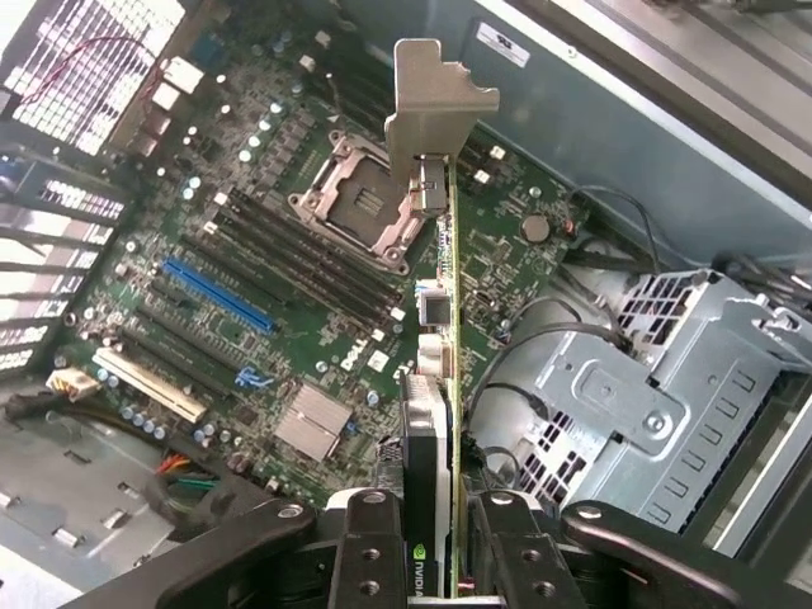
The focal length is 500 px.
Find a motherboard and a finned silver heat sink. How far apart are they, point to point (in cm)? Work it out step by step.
Motherboard: pixel (254, 216), depth ≈ 36.2 cm
Finned silver heat sink: pixel (310, 420), depth ≈ 36.2 cm
Difference in the image plane ≈ 15.4 cm
Depth difference = 36.2 − 36.2 = 0.0 cm
Straight-line distance = √(difference in the image plane² + depth difference²) = √(15.4² + 0.0²) = 15.4 cm
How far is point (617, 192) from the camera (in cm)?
33.4
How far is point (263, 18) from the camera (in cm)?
36.2
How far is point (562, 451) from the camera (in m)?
0.341
